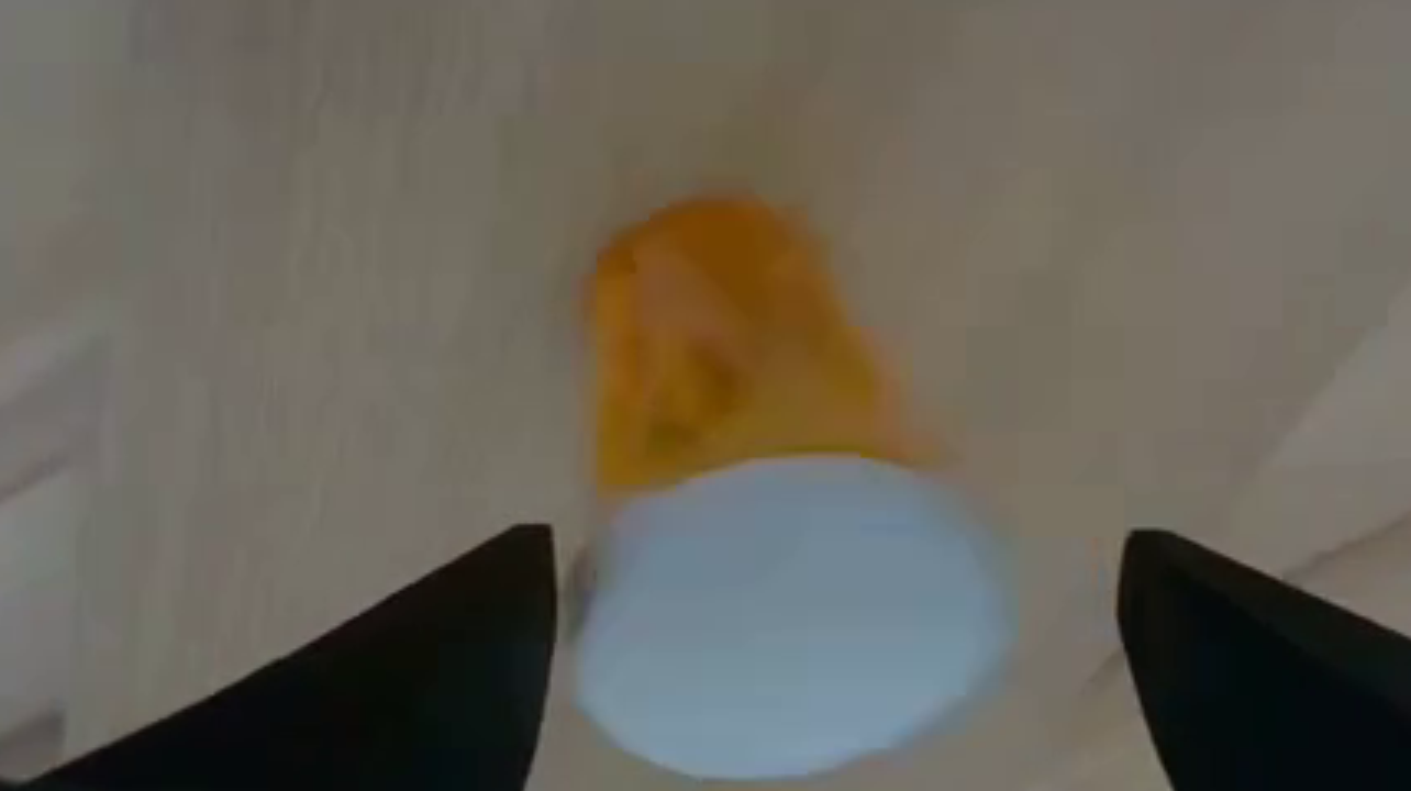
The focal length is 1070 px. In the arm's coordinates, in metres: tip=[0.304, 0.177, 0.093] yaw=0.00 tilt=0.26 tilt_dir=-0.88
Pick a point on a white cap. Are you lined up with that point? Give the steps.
White cap: pixel (796, 634)
Where the gripper would land: (860, 588)
Offset right in the picture ≈ -0.008 m
Offset up in the picture ≈ -0.002 m
Picture right, in the arm's axes = (cos(yaw), sin(yaw)) = (cos(0.00), sin(0.00)) = (1.000, 0.000)
Picture up, in the arm's axes = (-sin(yaw), cos(yaw)) = (0.000, 1.000)
Move = offset right × picture right + offset up × picture up = -0.008 × (1.000, 0.000) + (-0.002) × (0.000, 1.000) = (-0.008, -0.002) m
New position = tip + move = (0.304, 0.177) + (-0.008, -0.002) = (0.296, 0.175) m
Length of the move = √((-0.008)² + (-0.002)²) = 0.008 m
Lined up (within 0.02 m)? 0.008 < 0.02, so yes
